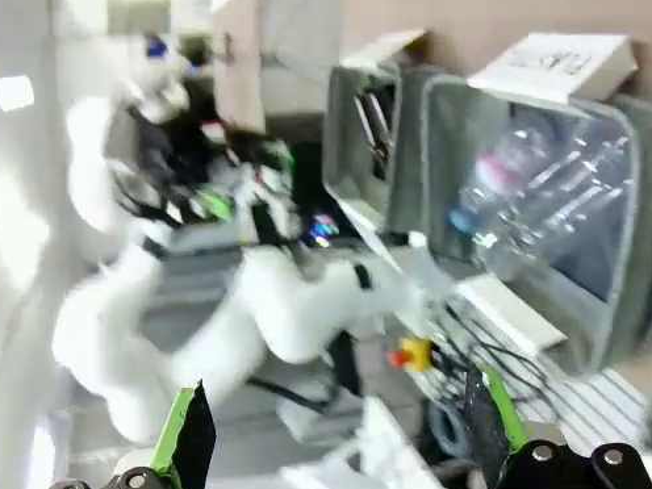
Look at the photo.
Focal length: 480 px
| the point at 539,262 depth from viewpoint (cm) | 46.3 |
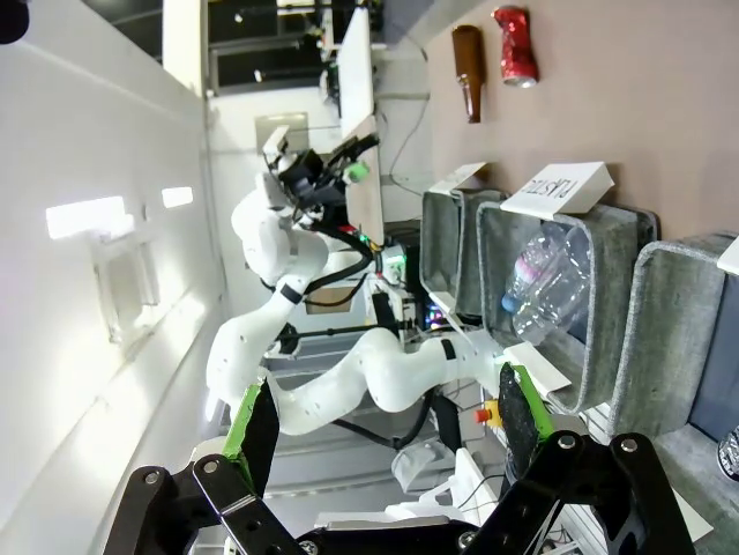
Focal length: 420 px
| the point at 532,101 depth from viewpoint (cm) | 57.6 |
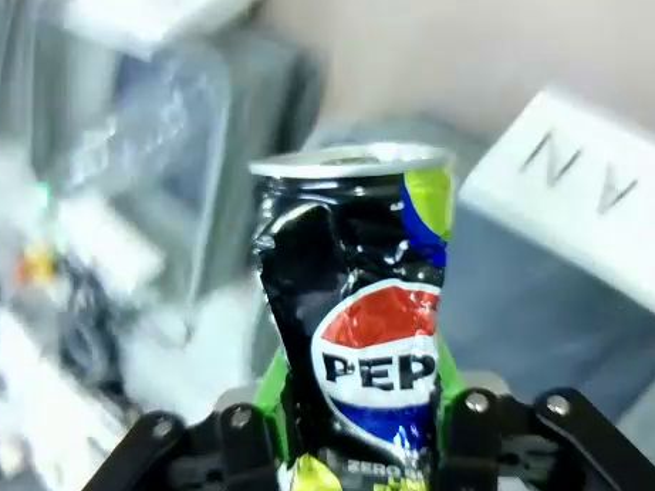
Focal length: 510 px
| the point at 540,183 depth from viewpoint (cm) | 23.2 |
